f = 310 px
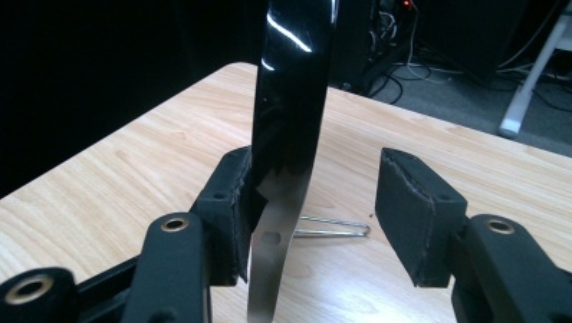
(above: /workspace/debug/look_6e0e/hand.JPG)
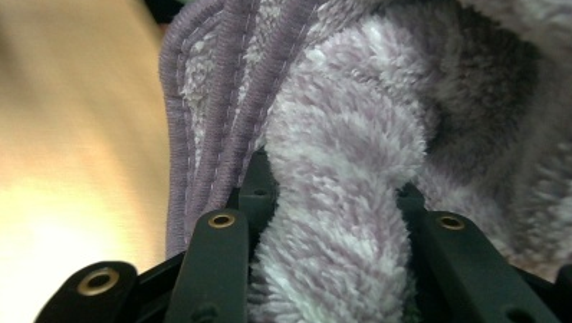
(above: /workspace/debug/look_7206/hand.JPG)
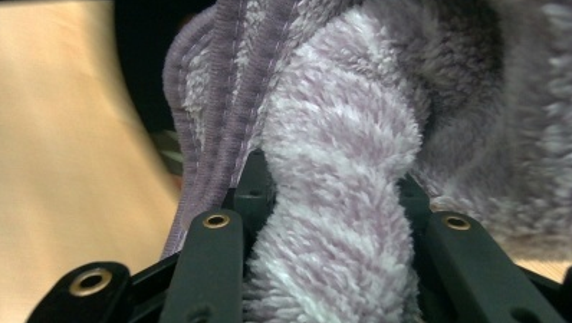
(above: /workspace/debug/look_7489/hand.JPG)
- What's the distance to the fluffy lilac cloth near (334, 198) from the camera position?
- 0.07 metres.
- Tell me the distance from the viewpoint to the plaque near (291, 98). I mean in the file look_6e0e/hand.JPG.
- 0.08 metres.
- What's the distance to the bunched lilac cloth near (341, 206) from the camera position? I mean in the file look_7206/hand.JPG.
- 0.07 metres.
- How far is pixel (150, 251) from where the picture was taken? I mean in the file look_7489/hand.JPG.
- 0.17 metres.
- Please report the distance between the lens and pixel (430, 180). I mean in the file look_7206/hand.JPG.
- 0.09 metres.
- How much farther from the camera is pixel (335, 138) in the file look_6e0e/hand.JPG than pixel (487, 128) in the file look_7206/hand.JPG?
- 0.26 metres.
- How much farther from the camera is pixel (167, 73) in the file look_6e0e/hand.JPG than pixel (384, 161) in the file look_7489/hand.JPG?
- 1.08 metres.
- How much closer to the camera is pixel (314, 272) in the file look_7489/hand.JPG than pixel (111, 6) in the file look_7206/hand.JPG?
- 0.11 metres.
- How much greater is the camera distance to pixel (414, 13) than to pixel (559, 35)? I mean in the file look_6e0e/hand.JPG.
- 0.35 metres.
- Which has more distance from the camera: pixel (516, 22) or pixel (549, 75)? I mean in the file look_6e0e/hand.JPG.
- Pixel (549, 75).
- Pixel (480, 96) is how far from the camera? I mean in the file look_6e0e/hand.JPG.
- 1.48 metres.
